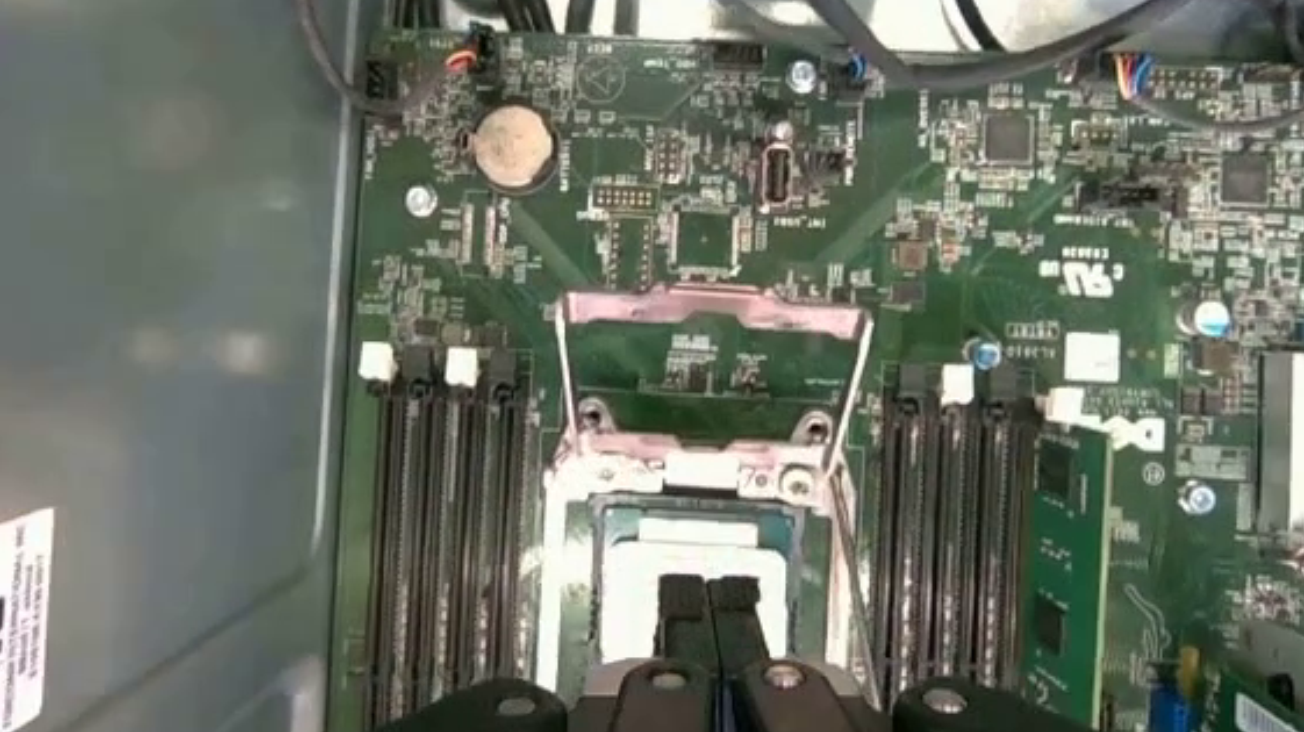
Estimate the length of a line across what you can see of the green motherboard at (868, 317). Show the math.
Physical size ≈ 14.8 cm
Edges: (868, 80), (868, 686)
Apparent size = 686 - 80 = 606 px
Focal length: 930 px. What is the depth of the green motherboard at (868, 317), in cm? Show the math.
Distance = focal length * physical size / apparent size = 930 * 14.8 / 606 = 22.7 cm
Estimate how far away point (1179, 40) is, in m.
0.24
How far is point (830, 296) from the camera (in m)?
0.23
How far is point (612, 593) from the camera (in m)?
0.22
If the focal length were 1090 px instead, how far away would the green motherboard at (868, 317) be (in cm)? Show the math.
Distance = focal length * physical size / apparent size = 1090 * 14.8 / 606 = 26.6 cm
